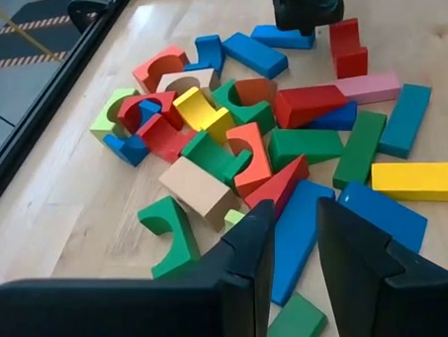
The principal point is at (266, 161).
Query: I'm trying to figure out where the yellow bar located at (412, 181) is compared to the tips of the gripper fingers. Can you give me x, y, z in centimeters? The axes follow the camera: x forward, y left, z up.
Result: (12.2, -9.6, 0.5)
